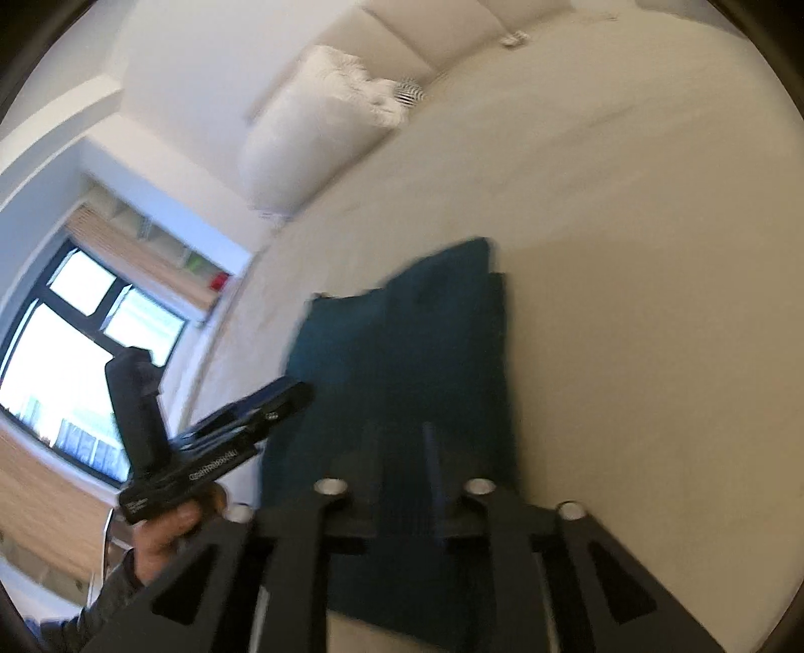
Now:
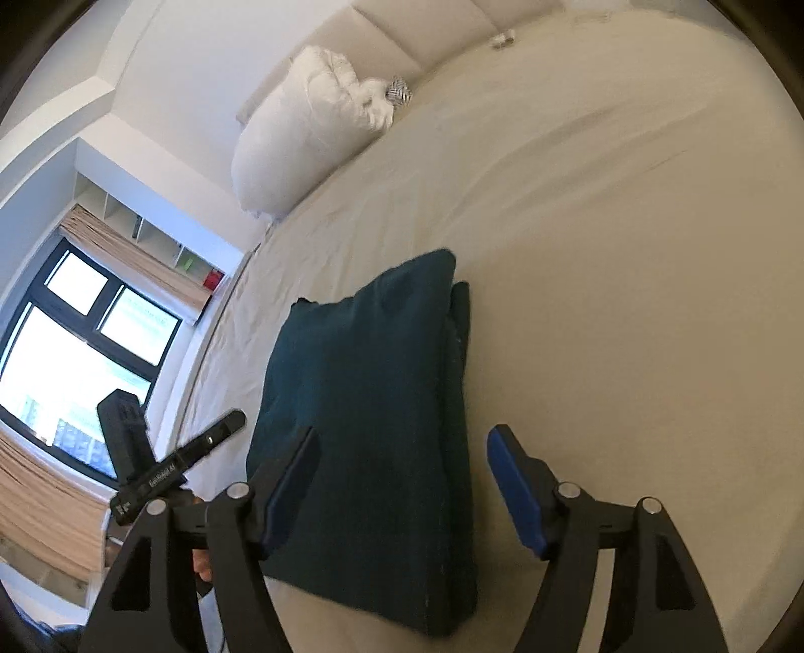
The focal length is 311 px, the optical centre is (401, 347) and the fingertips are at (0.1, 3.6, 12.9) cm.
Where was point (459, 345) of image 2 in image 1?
[500, 339]
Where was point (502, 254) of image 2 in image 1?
[535, 245]
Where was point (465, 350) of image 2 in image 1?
[502, 342]
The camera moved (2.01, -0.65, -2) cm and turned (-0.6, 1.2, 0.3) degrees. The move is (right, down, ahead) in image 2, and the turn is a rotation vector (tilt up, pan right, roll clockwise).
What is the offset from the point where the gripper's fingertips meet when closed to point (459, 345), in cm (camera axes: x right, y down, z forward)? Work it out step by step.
In image 1: (500, 339)
Lens distortion: too large to triangulate
Estimated depth ≈ 22.0 cm
Right of the camera = (x - centre x) · depth / focal length = (459 - 401) · 22.0 / 311 = 4.1 cm
Down from the camera = (y - centre y) · depth / focal length = (345 - 347) · 22.0 / 311 = -0.1 cm
From the fingertips = (right, down, depth) - fingertips = (4.1, -0.1, 22.0) - (0.1, 3.6, 12.9) = (4.0, -3.7, 9.1) cm
Between the fingers? no
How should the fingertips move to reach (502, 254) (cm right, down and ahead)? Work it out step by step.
In image 1: (535, 245)
Lens distortion: too large to triangulate
Estimated depth ≈ 25.7 cm
Right of the camera ≈ 8.9 cm
Down from the camera ≈ -8.2 cm
From the fingertips = (right, down, depth) - fingertips = (8.9, -8.2, 25.7) - (0.1, 3.6, 12.9) = (8.8, -11.8, 12.8) cm
Between the fingers? no
